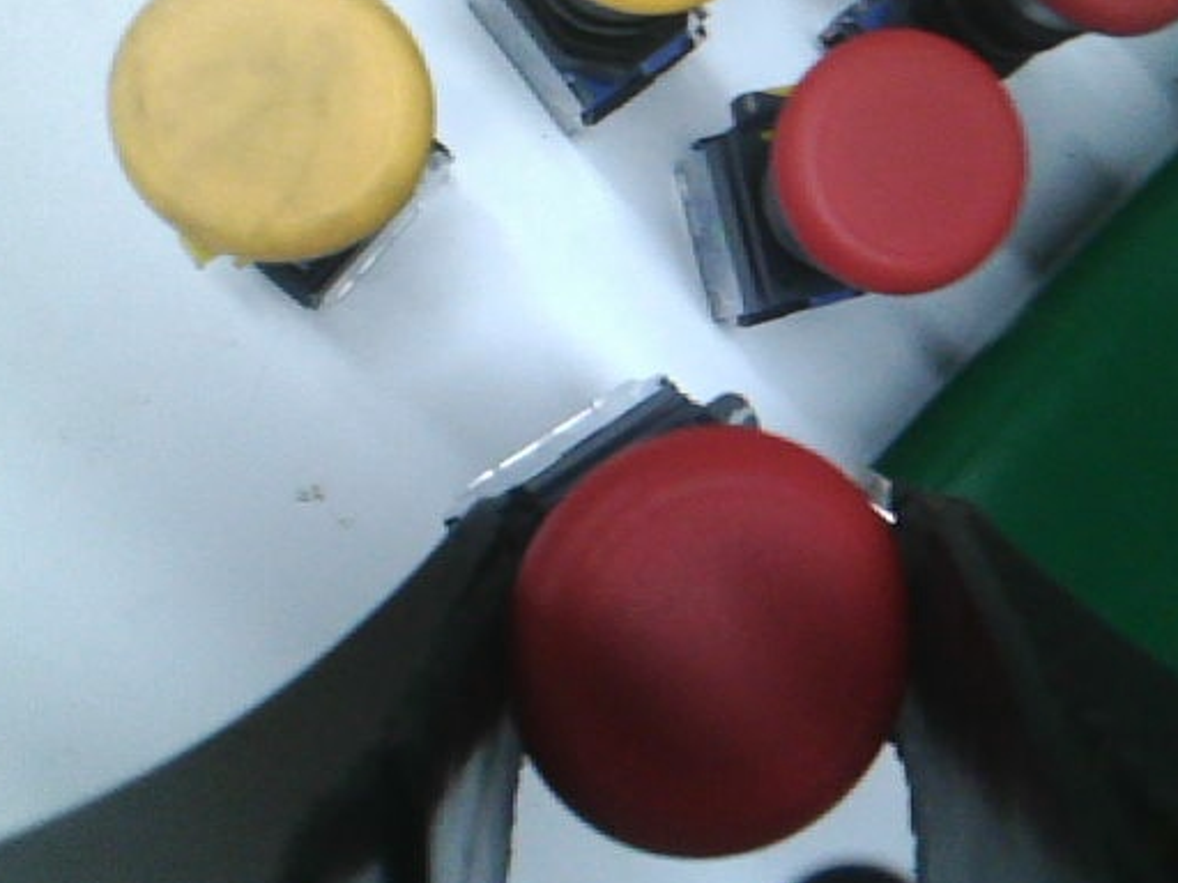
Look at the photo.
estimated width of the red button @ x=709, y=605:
4 cm.
